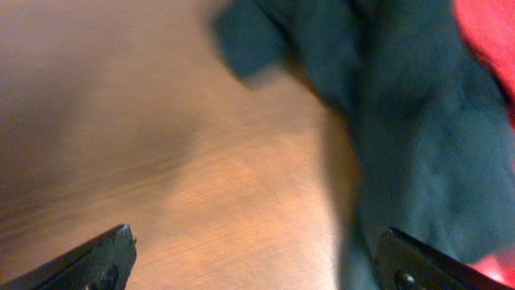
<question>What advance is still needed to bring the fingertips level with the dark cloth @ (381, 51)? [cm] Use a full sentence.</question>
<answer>Measured along the approach axis, the fingertips are short of the dark cloth @ (381, 51) by 19.4 cm.</answer>
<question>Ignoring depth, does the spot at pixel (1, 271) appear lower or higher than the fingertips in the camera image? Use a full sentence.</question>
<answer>In the camera image, the spot at pixel (1, 271) appears lower than the fingertips.</answer>
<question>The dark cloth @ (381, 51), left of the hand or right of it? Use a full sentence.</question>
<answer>Relative to the gripper, the dark cloth @ (381, 51) is on the right.</answer>
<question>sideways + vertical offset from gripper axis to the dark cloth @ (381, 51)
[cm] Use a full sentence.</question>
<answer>The alignment correction needed for the dark cloth @ (381, 51) in the gripper's own frame is 12.1 cm to the right and 4.9 cm up.</answer>
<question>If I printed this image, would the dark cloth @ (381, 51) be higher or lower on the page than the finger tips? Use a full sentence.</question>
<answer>In the image, the dark cloth @ (381, 51) appears higher than the finger tips.</answer>
